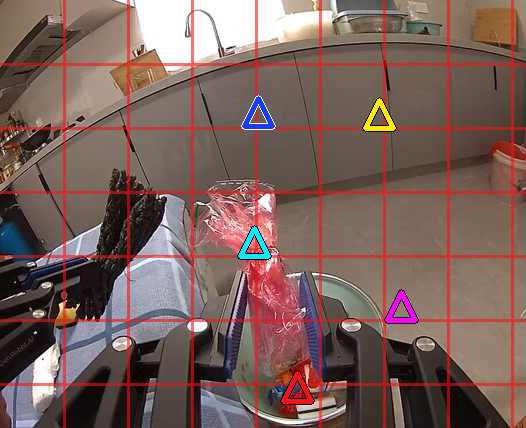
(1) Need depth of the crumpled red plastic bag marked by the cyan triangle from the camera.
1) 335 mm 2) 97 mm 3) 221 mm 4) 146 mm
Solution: 4) 146 mm
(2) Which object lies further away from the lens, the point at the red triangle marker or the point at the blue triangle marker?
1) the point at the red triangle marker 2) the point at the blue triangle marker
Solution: 2) the point at the blue triangle marker
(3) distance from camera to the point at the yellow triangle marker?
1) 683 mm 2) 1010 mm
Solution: 2) 1010 mm
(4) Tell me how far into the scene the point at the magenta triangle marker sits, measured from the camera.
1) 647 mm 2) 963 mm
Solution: 1) 647 mm
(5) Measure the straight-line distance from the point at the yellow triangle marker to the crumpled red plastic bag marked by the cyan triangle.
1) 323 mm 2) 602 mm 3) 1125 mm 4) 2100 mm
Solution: 3) 1125 mm
